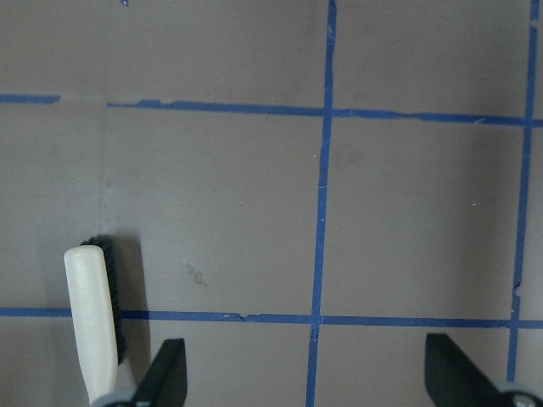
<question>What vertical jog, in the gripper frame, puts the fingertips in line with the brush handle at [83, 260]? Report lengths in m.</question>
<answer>0.025 m down</answer>
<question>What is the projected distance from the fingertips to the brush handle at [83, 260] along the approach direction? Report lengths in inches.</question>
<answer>approx. 9.1 in</answer>
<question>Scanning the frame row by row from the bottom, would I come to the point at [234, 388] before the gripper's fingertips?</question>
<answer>yes</answer>
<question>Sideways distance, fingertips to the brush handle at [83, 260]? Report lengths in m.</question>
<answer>0.202 m to the left</answer>
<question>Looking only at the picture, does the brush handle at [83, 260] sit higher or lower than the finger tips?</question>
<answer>higher</answer>
